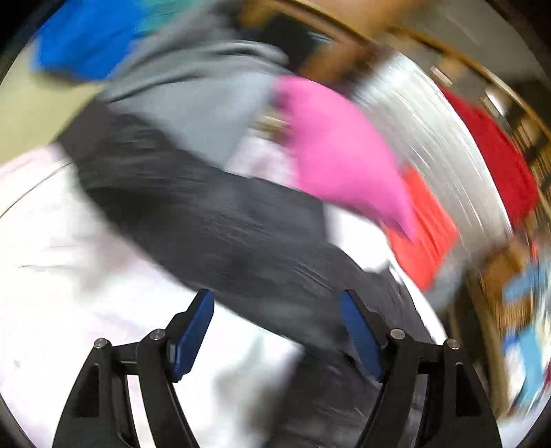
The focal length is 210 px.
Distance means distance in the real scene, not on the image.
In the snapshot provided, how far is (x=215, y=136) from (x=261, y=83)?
0.523 feet

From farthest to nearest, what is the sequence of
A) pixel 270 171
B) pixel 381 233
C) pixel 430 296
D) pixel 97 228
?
pixel 430 296, pixel 381 233, pixel 270 171, pixel 97 228

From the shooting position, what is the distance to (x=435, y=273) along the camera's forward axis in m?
0.70

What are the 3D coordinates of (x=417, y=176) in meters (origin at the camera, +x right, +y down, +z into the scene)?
(0.574, -0.244, 0.696)

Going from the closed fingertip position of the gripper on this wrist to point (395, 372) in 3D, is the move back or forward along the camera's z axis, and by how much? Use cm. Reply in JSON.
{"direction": "back", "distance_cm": 8.0}

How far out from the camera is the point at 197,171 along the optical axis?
0.810 ft

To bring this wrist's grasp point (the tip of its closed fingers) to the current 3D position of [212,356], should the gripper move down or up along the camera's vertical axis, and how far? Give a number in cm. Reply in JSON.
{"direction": "down", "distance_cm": 7.0}

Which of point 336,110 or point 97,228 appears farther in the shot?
point 336,110

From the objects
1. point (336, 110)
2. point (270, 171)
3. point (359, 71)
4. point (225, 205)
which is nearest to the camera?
point (225, 205)

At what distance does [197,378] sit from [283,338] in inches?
4.09

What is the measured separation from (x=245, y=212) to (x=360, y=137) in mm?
236

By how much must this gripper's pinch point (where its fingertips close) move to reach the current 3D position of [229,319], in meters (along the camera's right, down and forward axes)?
(-0.045, 0.045, 0.059)

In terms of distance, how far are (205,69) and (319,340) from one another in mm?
422

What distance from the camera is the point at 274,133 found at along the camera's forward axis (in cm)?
37.5

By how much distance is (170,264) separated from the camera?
181 millimetres

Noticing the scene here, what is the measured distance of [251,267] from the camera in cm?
19.6

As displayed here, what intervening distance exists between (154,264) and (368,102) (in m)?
0.88

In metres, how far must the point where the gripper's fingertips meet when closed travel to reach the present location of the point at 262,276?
0.06

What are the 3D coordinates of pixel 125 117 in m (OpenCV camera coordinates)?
(-0.199, -0.158, 0.194)

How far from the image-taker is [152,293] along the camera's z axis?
160 millimetres

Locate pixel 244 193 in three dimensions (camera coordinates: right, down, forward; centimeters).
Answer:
(-3.7, -5.1, 24.7)

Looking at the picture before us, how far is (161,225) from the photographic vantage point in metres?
0.19

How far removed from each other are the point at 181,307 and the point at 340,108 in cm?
37.9

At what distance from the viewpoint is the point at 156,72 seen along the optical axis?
8.18 inches

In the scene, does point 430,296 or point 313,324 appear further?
point 430,296

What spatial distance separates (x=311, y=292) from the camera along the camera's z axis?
0.20 metres

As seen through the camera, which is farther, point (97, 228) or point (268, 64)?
point (268, 64)
